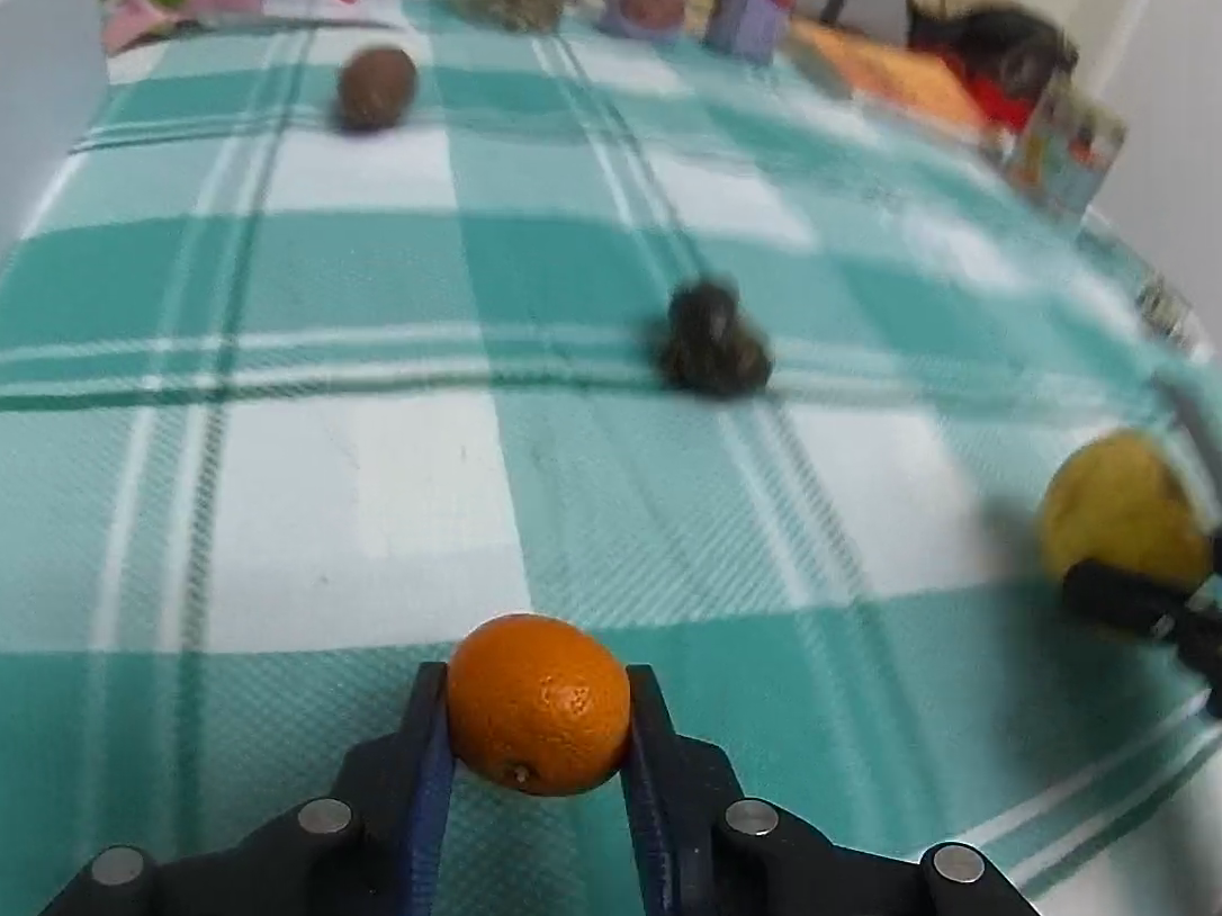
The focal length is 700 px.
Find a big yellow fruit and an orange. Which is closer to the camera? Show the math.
Big yellow fruit: at (1117, 505), depth ≈ 14.9 cm
Orange: at (537, 698), depth ≈ 10.5 cm
Compare the depths: 10.5 < 14.9
Closer to the camera: orange
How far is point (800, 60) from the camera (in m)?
0.51
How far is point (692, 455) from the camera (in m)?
0.20
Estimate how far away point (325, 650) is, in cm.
14.7
